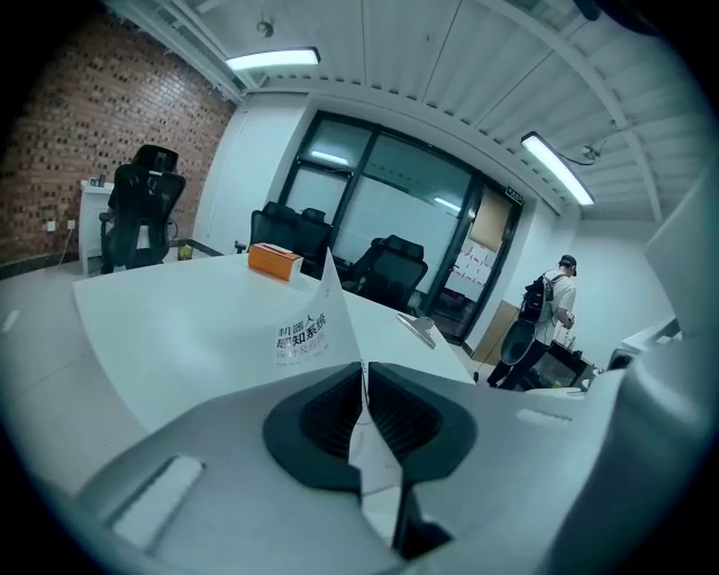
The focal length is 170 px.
[INFO] measured depth of the spot at pixel column 257, row 198 (centimetres): 188
[INFO] camera range to the spot at pixel column 363, row 284 (centimetres): 147
[INFO] measured distance the spot at pixel column 299, row 216 to the spot at pixel column 473, row 345 (centimetres): 312
[INFO] depth of the spot at pixel column 298, row 156 (centimetres): 197
[INFO] camera-to-spot at pixel column 299, row 216 distance (centimetres): 203
[INFO] the spot at pixel column 473, row 345 z distance from camera (centimetres): 223
